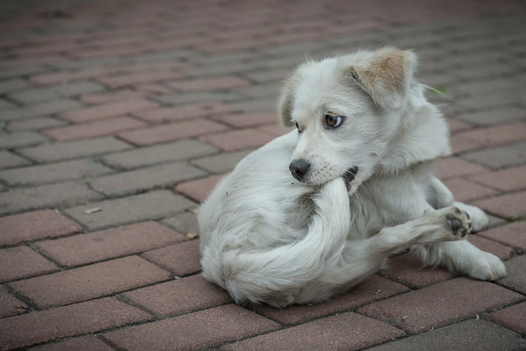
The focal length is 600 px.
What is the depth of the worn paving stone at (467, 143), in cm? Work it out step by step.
Edges: (452, 147), (479, 140)
True size: about 19.7 cm
Apparent size = sqrt((479 - 452)^2 + (147 - 140)^2) = 28 px
Distance = focal length * true size / apparent size = 600 * 19.7 / 28 = 422.1 cm
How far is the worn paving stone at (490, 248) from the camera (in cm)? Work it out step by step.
Edges: (468, 235), (510, 256)
True size: about 22.5 cm
Apparent size = sqrt((510 - 468)^2 + (256 - 235)^2) = 47 px
Distance = focal length * true size / apparent size = 600 * 22.5 / 47 = 287.2 cm
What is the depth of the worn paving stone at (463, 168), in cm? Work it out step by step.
Edges: (435, 175), (483, 167)
True size: about 30.5 cm
Apparent size = sqrt((483 - 435)^2 + (175 - 167)^2) = 49 px
Distance = focal length * true size / apparent size = 600 * 30.5 / 49 = 373.5 cm
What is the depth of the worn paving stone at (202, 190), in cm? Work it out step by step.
Edges: (174, 188), (224, 176)
True size: about 29.7 cm
Apparent size = sqrt((224 - 174)^2 + (188 - 176)^2) = 51 px
Distance = focal length * true size / apparent size = 600 * 29.7 / 51 = 349.4 cm
